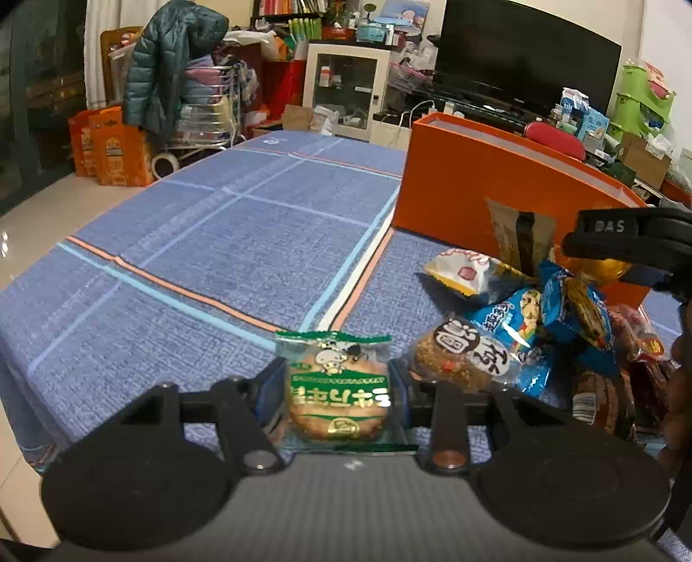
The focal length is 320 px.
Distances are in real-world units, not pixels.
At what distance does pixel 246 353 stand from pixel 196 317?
0.045m

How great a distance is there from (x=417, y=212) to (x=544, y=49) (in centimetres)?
172.2

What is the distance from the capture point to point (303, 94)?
158.4cm

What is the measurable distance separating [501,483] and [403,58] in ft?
5.956

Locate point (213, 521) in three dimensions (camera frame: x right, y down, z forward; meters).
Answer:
(-0.026, 0.042, 0.043)

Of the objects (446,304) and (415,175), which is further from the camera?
(415,175)

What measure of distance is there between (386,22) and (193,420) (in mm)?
2154

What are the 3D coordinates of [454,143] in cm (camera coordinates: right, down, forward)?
(7.9, -11.7, 23.2)

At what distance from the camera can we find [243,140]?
1.385m

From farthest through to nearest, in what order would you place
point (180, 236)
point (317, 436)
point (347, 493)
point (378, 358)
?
1. point (180, 236)
2. point (378, 358)
3. point (317, 436)
4. point (347, 493)

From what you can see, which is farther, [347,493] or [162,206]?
[162,206]

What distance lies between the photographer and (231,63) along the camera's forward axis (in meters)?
1.087

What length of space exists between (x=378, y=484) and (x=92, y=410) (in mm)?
163

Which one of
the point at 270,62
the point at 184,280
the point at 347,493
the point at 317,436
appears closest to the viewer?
the point at 347,493

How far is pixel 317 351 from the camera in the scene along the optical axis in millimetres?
133

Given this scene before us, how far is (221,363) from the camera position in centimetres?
16.3

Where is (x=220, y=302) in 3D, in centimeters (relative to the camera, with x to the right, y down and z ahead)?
(-8.8, 0.9, 19.9)

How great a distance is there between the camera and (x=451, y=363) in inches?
5.92

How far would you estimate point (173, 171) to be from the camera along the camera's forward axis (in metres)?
1.225

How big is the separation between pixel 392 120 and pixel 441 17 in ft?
3.061

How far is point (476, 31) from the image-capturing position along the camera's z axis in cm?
122.1

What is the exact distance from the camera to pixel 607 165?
44.90 inches

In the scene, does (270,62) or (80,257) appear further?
(270,62)
